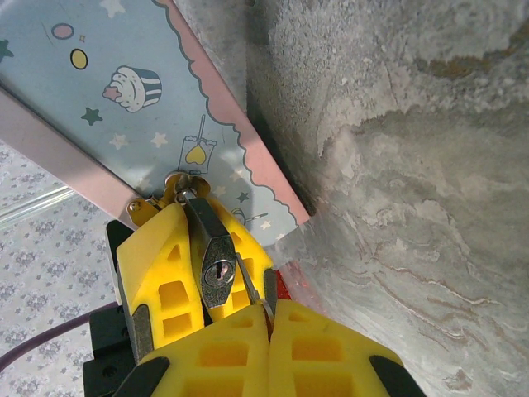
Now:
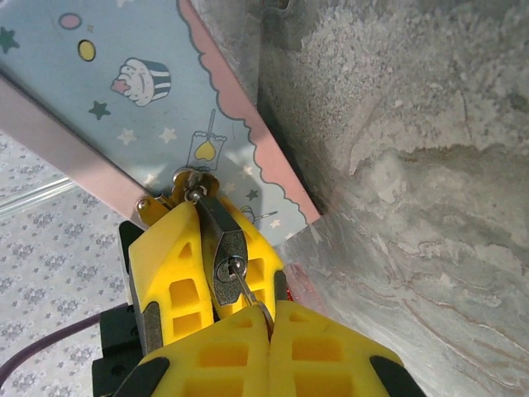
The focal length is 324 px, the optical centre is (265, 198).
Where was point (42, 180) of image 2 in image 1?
[43, 188]
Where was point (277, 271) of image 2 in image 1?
moved
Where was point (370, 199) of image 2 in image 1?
[337, 178]
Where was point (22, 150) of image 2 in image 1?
[23, 159]
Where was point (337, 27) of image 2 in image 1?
[293, 17]
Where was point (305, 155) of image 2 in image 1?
[283, 144]
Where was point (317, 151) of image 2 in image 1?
[292, 139]
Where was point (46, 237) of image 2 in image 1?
[48, 245]
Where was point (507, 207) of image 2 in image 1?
[430, 162]
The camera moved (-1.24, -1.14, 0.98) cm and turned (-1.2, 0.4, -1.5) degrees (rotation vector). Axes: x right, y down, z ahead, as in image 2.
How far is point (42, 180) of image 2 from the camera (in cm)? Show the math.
In image 1: (43, 188)
Lens distortion: small
Without the rotation = (43, 188) rotated by (1.2, -0.4, 1.5) degrees = (40, 175)
Shift in y = 175 − 180 = -5 px, too small to triangulate
Estimated depth ≈ 79.4 cm
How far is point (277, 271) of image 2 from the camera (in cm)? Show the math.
In image 1: it moved, so can't triangulate
Estimated depth ≈ 13.5 cm
